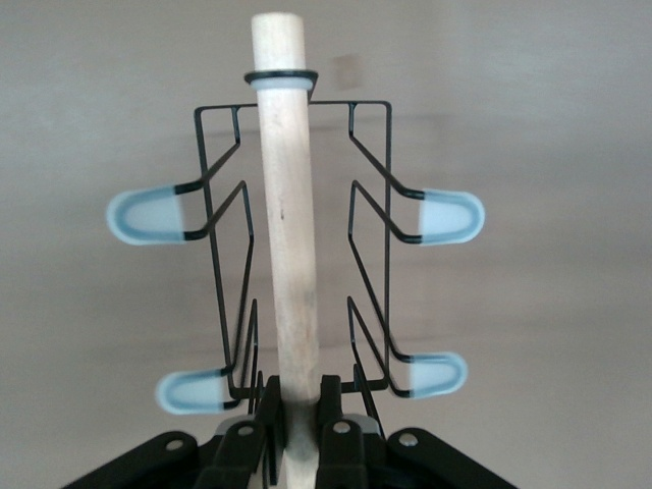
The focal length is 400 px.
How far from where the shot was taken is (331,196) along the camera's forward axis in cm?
40.0

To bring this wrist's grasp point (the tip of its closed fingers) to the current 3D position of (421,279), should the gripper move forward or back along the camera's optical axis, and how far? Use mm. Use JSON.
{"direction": "forward", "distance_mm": 259}

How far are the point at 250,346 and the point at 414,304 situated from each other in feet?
0.62

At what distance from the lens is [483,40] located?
357mm

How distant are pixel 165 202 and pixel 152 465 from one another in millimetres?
80

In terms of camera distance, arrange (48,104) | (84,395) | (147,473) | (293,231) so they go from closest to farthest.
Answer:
(147,473) < (293,231) < (48,104) < (84,395)

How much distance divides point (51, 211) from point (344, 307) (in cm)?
32.5

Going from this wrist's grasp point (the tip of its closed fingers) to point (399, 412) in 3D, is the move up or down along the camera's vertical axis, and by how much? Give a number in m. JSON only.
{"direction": "down", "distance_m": 0.133}

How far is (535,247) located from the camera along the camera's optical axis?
41.1cm

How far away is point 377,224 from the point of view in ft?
1.34

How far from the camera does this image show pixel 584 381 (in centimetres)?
45.5

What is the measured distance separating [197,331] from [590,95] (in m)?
0.47

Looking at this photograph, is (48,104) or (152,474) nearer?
(152,474)

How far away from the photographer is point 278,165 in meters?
0.12

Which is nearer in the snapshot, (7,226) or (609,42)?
(609,42)

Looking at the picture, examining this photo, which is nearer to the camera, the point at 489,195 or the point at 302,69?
the point at 302,69

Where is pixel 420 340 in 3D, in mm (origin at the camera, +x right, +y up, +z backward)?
(102, -103, -444)

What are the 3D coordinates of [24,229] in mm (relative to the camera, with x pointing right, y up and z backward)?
(-323, 21, -416)

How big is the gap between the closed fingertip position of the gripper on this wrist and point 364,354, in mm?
296

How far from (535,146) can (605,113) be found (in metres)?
0.07

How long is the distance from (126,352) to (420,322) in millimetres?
339

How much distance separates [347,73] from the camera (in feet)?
1.20

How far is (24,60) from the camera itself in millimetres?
369

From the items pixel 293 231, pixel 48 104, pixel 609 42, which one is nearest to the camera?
pixel 293 231

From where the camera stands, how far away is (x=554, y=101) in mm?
370

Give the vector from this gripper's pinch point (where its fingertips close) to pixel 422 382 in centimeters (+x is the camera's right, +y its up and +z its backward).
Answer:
(5.0, 0.6, -0.2)

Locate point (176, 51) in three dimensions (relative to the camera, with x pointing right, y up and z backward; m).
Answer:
(-0.142, 0.184, -0.364)
